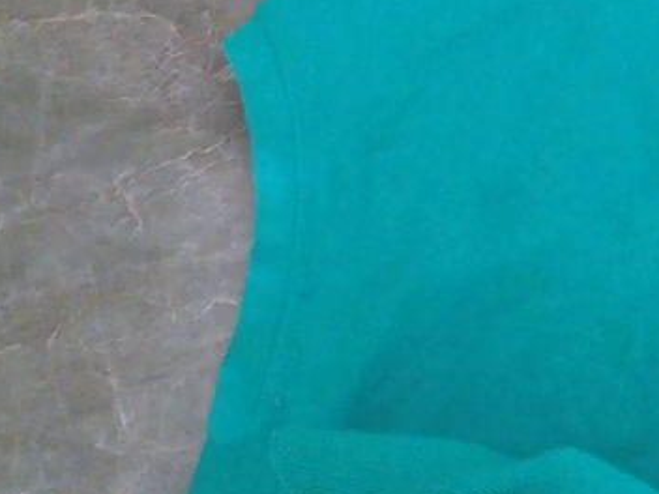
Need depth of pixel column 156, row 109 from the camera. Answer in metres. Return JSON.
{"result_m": 0.260}
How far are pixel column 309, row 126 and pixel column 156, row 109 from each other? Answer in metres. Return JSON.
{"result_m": 0.056}
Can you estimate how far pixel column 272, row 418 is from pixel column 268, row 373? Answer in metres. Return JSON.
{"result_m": 0.014}
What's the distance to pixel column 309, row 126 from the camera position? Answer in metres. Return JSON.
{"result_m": 0.244}
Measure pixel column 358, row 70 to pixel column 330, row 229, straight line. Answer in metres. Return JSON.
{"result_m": 0.055}
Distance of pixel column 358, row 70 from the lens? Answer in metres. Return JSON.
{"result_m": 0.248}
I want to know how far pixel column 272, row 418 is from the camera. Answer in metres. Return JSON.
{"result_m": 0.234}
